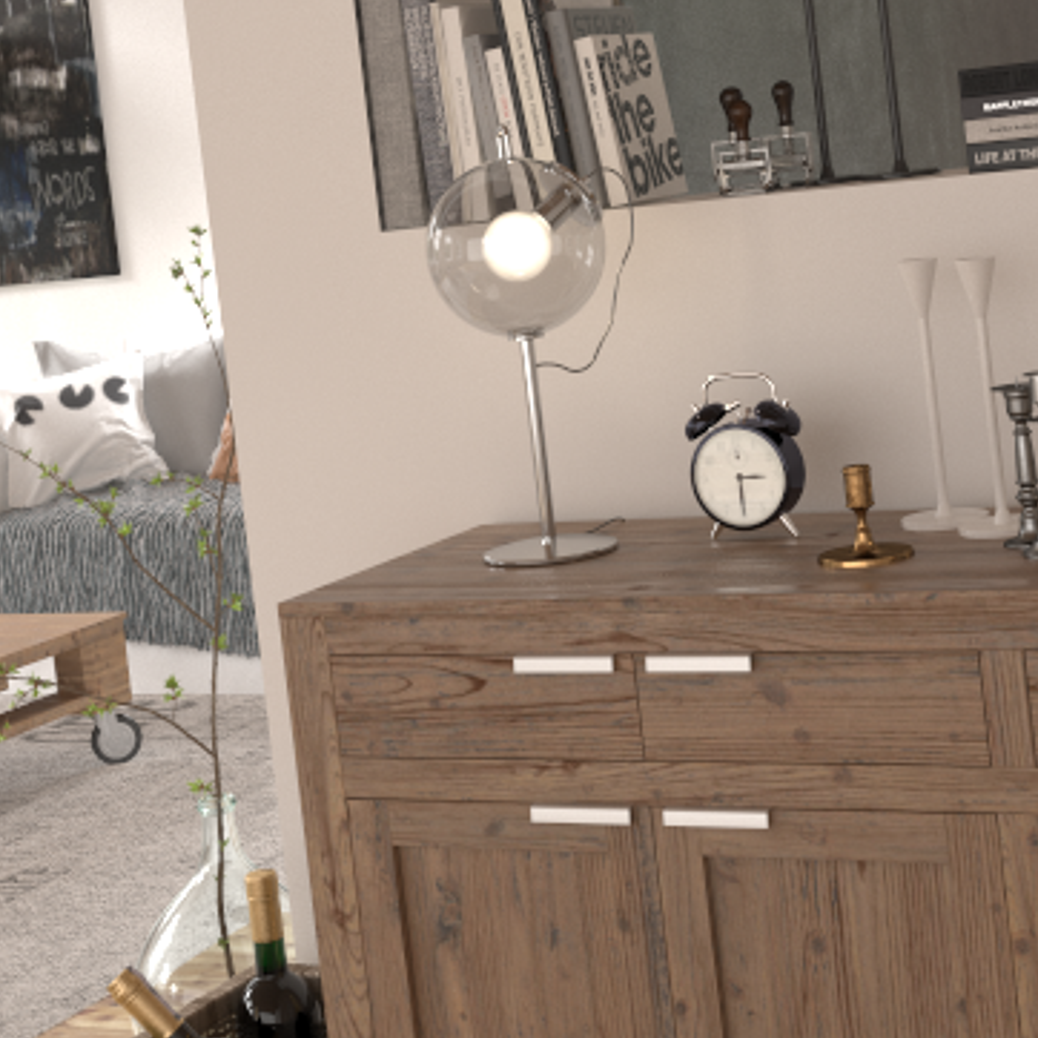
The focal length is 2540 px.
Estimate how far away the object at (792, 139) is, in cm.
271.4
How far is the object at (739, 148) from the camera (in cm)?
268.6
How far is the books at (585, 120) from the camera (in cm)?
280.7
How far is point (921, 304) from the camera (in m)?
2.410
